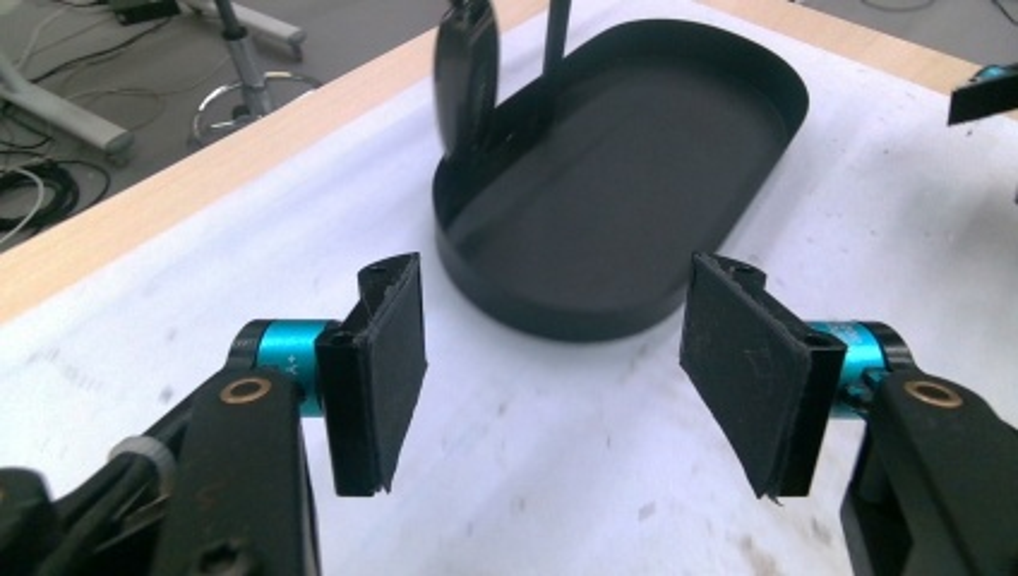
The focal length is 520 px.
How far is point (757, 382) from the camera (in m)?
0.09
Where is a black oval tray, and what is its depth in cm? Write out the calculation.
Position in the image: (608, 186)
Edge pixels: (510, 100), (717, 243)
Size in the image = √((717 - 510)² + (243 - 100)²) = 252 px
Physical size ≈ 15.3 cm
Distance = focal length · physical size / size in the image = 520 · 15.3 / 252 = 31.6 cm
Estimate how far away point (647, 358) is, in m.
0.25
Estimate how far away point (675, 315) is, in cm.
26.8
